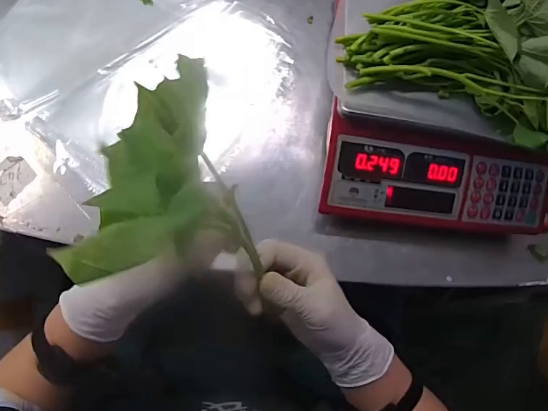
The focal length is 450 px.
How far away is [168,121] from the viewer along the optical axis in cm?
24.9

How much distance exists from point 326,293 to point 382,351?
0.297 ft

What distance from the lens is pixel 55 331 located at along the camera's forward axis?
0.31 metres

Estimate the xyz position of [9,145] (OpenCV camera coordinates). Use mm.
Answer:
(-347, -68, 511)

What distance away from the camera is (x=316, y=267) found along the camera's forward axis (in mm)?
356

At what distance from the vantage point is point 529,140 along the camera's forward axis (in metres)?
0.39

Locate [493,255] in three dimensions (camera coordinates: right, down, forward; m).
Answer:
(0.289, 0.076, 0.537)

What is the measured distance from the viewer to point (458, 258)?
0.53 metres

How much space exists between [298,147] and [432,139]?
0.560ft

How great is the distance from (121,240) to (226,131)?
0.35 metres

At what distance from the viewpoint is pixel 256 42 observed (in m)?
0.57

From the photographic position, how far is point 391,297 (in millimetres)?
793

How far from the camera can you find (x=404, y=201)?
0.50m

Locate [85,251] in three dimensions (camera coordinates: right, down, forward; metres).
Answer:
(-0.093, 0.025, 0.208)

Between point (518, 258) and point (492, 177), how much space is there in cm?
13.8

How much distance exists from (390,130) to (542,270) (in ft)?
1.03

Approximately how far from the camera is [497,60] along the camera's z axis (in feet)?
1.34

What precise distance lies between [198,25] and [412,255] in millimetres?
411
